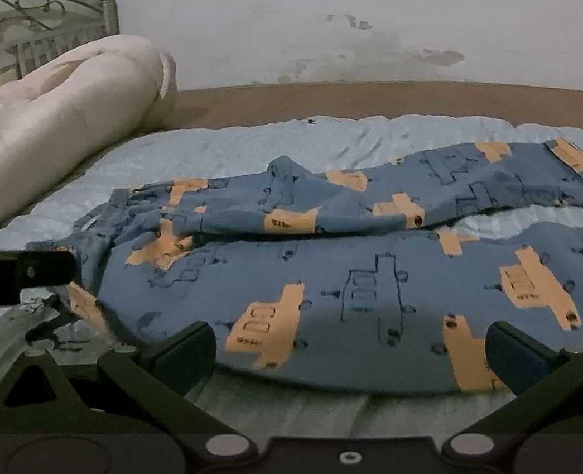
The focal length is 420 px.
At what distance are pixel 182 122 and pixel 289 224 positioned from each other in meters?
0.94

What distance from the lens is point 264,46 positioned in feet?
4.96

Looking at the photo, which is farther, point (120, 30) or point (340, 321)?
point (120, 30)

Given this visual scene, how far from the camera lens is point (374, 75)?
1400 millimetres

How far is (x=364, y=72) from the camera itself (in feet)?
4.62

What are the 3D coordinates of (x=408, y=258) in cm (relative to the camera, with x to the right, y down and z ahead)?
(8.7, 1.7, 30.3)

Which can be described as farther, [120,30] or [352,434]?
[120,30]

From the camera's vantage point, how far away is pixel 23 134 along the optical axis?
56.2 centimetres

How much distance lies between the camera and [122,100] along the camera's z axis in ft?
2.70

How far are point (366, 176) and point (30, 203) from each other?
21.40 inches

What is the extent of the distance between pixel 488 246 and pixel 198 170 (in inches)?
16.56

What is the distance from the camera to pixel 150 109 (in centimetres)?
99.0

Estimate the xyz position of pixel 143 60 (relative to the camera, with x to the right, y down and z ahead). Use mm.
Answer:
(-380, -428, 925)

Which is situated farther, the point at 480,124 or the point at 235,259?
the point at 480,124

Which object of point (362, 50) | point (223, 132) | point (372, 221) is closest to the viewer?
point (372, 221)

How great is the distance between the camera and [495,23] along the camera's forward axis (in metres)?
1.13

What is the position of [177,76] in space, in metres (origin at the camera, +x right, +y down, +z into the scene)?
(-0.529, -0.710, 1.737)

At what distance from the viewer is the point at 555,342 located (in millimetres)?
196

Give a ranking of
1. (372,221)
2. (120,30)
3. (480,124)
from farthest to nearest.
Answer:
(120,30), (480,124), (372,221)

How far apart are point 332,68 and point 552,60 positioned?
0.79m

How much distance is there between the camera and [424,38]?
1.26 metres

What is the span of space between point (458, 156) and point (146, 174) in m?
0.45

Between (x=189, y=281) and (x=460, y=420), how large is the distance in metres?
0.22
